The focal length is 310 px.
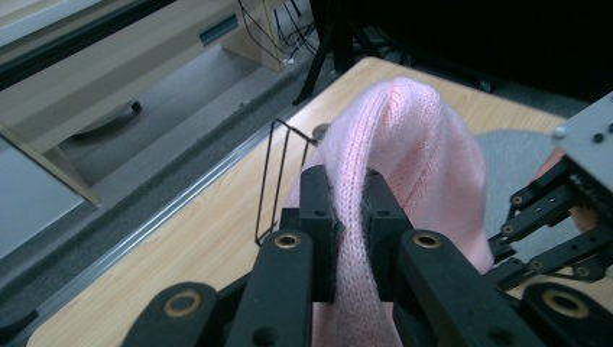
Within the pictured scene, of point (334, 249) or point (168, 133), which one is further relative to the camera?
point (168, 133)

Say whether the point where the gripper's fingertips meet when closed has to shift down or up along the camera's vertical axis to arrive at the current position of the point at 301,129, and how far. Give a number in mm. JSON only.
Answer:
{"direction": "up", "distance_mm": 93}

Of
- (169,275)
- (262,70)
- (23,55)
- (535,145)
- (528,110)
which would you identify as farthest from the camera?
(262,70)

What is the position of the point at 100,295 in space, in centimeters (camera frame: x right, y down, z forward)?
(-30.4, 17.9, 45.7)

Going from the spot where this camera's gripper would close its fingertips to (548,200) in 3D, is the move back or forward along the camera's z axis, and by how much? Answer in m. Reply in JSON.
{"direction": "forward", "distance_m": 0.092}

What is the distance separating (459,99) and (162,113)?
5.111 ft

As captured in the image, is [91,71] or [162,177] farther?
[162,177]

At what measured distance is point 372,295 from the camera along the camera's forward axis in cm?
8.2

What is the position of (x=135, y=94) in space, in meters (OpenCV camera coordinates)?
(-0.710, -0.326, 1.289)

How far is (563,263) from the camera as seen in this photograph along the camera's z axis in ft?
0.65

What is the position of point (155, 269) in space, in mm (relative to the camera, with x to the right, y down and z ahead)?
(-228, 145, 470)

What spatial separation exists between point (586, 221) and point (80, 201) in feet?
5.15

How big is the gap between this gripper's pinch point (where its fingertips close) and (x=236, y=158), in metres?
1.34

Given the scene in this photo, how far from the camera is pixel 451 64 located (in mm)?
1436

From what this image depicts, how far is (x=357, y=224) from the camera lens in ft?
0.29

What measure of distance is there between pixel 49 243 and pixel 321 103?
1325mm

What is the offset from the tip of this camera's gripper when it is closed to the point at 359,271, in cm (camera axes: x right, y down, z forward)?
(0.4, 1.8, -3.0)

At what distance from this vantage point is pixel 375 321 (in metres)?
0.08

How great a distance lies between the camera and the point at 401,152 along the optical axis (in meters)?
0.14

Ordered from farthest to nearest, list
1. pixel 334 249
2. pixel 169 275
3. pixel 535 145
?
pixel 535 145, pixel 169 275, pixel 334 249

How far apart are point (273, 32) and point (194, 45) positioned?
47.3 centimetres

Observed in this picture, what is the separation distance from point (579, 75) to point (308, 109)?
3.731ft

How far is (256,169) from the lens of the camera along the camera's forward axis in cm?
56.2

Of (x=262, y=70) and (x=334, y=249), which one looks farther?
(x=262, y=70)

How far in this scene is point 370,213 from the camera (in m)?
0.09

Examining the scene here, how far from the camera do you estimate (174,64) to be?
4.424 feet

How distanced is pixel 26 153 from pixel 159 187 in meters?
0.46
